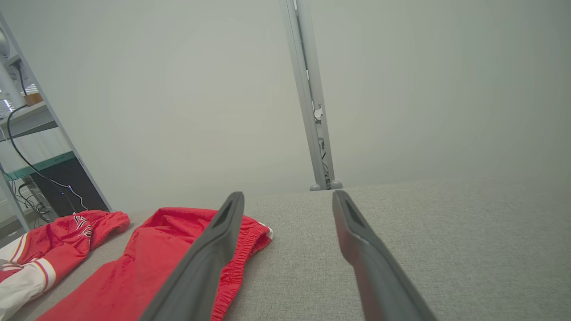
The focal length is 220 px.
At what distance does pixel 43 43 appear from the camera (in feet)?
2.36

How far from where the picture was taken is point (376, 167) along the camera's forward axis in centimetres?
69.8

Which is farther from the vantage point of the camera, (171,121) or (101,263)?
(171,121)

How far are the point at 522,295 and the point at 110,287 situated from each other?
0.44m

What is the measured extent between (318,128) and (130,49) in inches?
25.60

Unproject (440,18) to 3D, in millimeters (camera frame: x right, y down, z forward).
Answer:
(376, -385, 508)

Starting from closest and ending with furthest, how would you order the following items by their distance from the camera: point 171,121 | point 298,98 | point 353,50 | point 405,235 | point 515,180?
1. point 405,235
2. point 515,180
3. point 353,50
4. point 298,98
5. point 171,121

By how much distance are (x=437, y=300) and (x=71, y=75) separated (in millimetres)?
1171

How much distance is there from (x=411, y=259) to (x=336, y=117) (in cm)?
50.4

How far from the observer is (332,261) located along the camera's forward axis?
0.850ft

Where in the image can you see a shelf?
(31, 116)

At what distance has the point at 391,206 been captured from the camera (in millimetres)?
344

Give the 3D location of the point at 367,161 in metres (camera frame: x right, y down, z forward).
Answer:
(0.262, -0.053, 0.697)

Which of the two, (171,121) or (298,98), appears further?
(171,121)

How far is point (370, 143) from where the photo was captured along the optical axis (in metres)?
0.67

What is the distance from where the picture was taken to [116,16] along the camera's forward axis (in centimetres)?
64.4

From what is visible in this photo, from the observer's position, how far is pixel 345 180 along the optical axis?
742mm

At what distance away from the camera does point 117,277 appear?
27.9 cm
